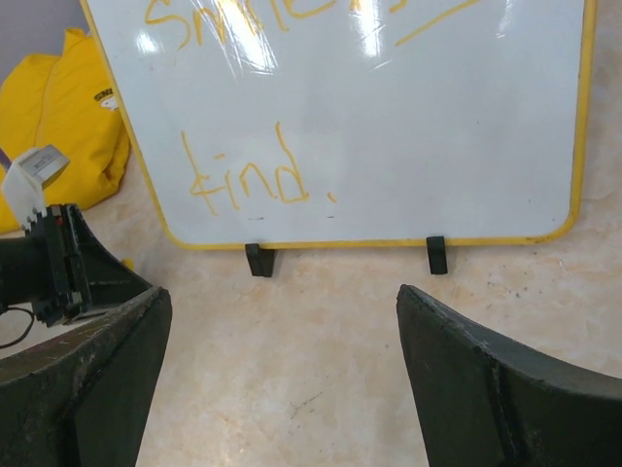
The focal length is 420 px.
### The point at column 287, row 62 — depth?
30.0 centimetres

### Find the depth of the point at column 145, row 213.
49.6 centimetres

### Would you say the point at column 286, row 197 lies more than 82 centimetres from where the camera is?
no

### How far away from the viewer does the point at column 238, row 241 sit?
38.9 centimetres

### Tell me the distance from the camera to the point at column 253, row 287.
40.0 centimetres

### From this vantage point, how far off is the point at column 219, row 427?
35.0 centimetres

